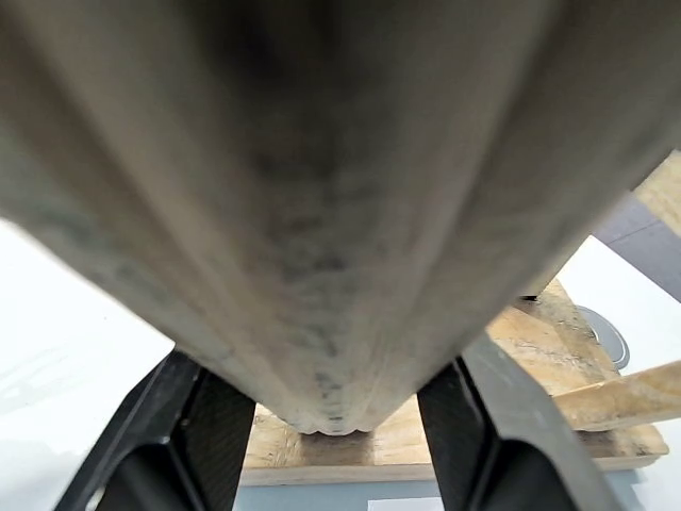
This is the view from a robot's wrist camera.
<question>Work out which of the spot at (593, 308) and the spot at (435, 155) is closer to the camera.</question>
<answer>the spot at (435, 155)</answer>
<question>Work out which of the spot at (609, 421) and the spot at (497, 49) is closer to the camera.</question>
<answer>the spot at (497, 49)</answer>
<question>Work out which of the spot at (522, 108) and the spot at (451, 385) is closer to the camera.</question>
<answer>the spot at (522, 108)</answer>
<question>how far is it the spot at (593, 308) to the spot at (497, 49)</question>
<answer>28.8 cm</answer>
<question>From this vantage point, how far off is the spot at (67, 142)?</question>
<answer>3.6 cm</answer>
